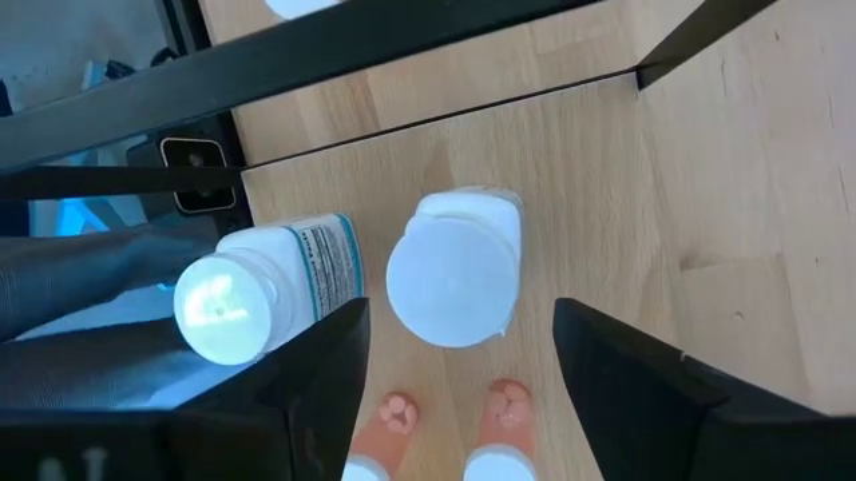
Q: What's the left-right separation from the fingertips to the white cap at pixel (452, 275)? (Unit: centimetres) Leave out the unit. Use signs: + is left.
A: 0.4
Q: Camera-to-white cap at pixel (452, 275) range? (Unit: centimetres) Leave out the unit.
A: 12.5
